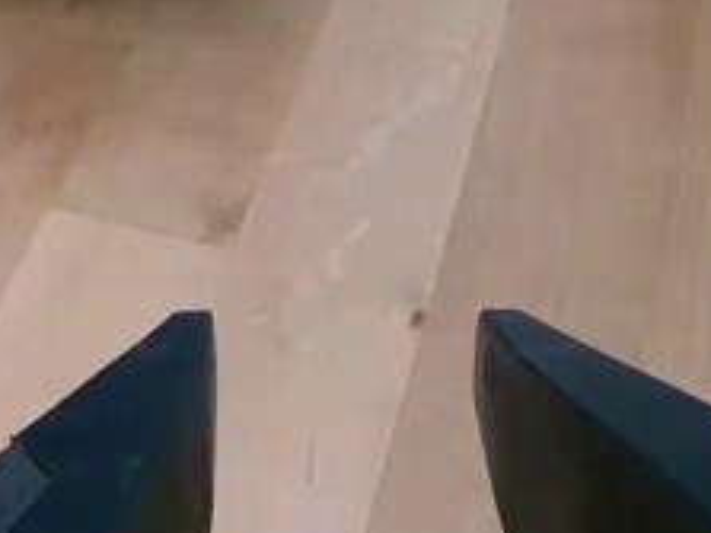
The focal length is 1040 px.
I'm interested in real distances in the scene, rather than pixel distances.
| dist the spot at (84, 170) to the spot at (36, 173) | 12 mm |
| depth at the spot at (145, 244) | 238 mm |
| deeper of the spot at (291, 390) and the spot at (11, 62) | the spot at (11, 62) |
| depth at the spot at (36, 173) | 249 mm |
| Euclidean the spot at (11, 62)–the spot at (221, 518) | 139 mm |
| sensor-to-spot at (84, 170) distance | 249 mm |
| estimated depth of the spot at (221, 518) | 204 mm |
